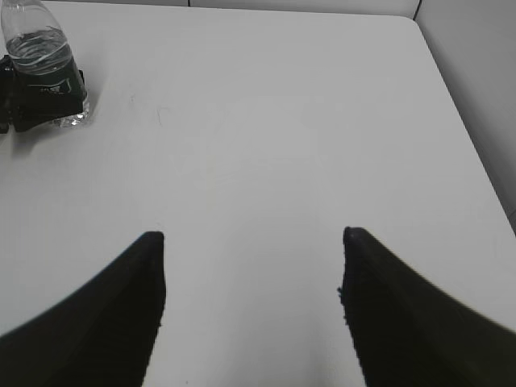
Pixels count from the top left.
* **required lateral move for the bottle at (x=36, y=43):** left
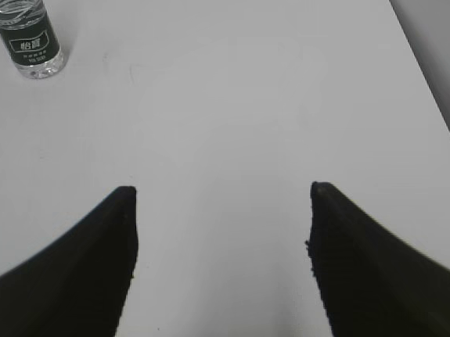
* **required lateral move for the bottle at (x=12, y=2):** left
